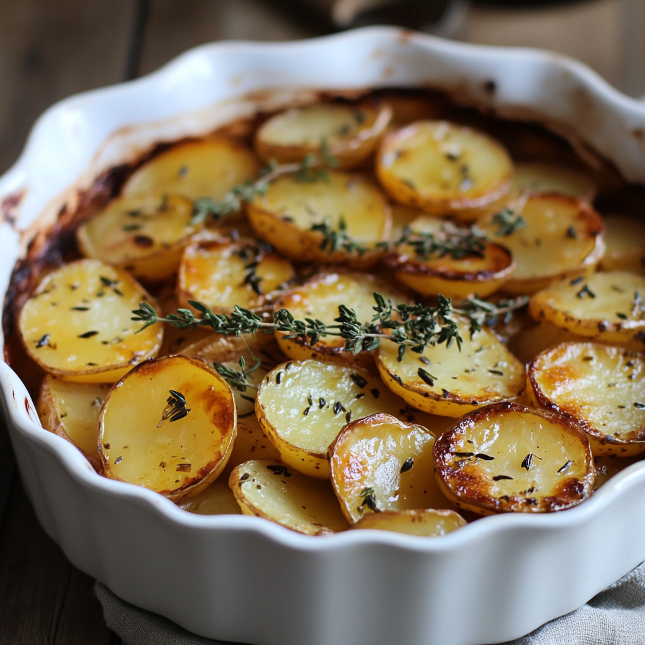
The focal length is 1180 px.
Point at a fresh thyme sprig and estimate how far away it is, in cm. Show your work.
Location: (262, 183)
Opposite edges: (190, 220), (331, 155)
Span in the image = √((331 − 190)² + (220 − 155)²) = 155 px
Physical span ≈ 5.5 cm
Depth = focal length × physical span / span in the image = 1180 × 5.5 / 155 = 41.9 cm
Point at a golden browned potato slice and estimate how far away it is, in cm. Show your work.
Location: (317, 408)
Opposite edges: (262, 426), (385, 387)
Span in the image = √((385 − 262)² + (426 − 387)²) = 129 px
Physical span ≈ 3.8 cm
Depth = focal length × physical span / span in the image = 1180 × 3.8 / 129 = 34.8 cm
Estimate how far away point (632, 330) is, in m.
0.370
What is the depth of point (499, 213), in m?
0.414
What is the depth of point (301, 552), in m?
0.299
